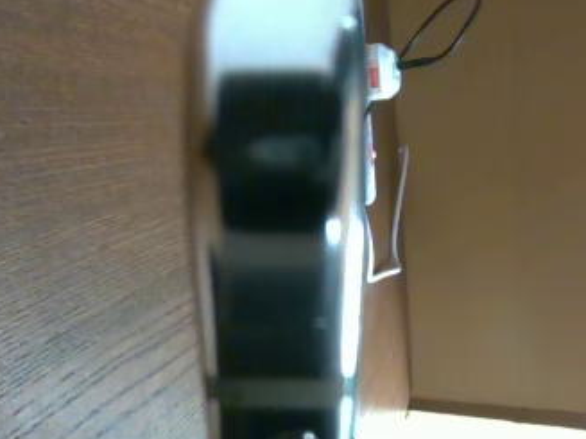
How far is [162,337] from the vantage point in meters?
0.263

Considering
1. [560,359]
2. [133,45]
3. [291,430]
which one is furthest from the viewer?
[560,359]

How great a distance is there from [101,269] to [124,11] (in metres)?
0.111

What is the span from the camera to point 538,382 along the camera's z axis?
88.1cm

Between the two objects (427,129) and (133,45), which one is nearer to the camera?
(133,45)

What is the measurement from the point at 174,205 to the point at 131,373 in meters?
0.083

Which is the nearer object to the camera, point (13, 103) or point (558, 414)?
point (13, 103)

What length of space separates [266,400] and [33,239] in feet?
0.523

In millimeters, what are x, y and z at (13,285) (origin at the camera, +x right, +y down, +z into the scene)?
(-88, 21, 184)

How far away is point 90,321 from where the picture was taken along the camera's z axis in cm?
21.7

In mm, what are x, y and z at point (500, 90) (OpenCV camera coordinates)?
(296, -183, 832)

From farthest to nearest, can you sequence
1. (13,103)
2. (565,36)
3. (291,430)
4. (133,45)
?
(565,36) > (133,45) > (13,103) > (291,430)

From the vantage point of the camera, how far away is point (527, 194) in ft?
2.754

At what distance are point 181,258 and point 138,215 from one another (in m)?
0.040

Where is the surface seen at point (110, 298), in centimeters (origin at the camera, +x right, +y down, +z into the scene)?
(-7.2, 3.1, 23.0)

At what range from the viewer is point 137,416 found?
0.786ft

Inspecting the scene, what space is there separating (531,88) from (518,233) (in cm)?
20.8

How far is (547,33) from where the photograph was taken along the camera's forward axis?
0.798 meters

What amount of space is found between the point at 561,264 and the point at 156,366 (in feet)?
2.420

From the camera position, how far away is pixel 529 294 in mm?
862

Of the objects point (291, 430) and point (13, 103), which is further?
point (13, 103)

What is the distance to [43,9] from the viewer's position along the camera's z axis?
208mm

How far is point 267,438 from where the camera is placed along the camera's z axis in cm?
5.9
